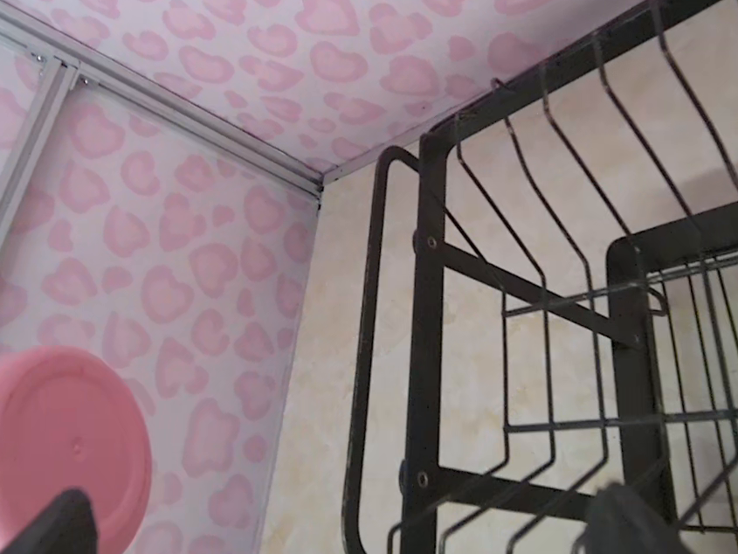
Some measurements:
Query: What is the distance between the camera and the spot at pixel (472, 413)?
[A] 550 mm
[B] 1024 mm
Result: [A] 550 mm
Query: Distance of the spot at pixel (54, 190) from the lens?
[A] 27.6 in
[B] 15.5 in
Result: [A] 27.6 in
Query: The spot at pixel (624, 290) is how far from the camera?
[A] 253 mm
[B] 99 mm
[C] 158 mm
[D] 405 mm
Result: [D] 405 mm
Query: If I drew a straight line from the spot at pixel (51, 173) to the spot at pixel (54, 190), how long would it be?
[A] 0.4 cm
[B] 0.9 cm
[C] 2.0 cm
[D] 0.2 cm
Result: [C] 2.0 cm
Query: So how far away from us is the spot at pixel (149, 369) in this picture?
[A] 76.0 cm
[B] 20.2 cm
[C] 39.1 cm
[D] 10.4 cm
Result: [A] 76.0 cm
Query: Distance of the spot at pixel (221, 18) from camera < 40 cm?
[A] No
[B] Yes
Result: [A] No
